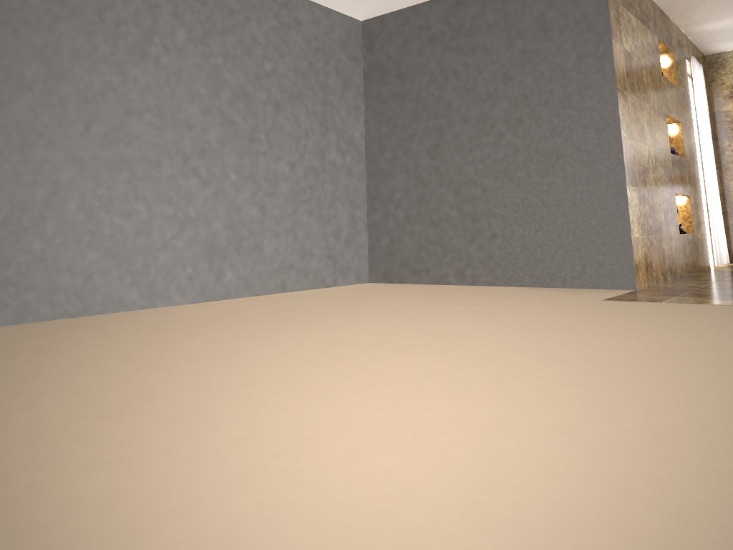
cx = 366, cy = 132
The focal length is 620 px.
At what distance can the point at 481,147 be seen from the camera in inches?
200

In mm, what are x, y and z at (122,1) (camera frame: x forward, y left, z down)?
(4037, 1590, -853)

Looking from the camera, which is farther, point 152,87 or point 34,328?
point 152,87

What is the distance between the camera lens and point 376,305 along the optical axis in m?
3.74

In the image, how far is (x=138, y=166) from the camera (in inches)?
156

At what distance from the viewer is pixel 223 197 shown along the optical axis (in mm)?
4479

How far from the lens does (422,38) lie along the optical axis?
5.58 metres

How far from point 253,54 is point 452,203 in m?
2.04

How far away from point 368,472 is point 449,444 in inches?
8.2

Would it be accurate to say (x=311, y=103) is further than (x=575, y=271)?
Yes

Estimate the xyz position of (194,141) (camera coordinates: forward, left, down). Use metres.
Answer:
(4.34, 1.21, 0.06)

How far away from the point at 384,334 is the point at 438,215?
272 centimetres

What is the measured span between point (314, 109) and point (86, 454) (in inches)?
167

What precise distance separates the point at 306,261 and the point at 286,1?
218 centimetres

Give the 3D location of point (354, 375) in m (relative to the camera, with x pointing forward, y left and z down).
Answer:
(1.84, 0.04, 0.72)

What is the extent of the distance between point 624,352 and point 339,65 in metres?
4.04

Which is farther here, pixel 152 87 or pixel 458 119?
pixel 458 119

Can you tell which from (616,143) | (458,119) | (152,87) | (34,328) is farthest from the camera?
(458,119)

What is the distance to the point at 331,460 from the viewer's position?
1143 millimetres

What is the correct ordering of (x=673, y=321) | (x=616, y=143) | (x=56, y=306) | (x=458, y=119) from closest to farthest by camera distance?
(x=673, y=321)
(x=56, y=306)
(x=616, y=143)
(x=458, y=119)

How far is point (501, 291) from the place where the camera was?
4.40 m

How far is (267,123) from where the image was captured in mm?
4906

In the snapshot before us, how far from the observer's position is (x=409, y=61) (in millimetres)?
5645
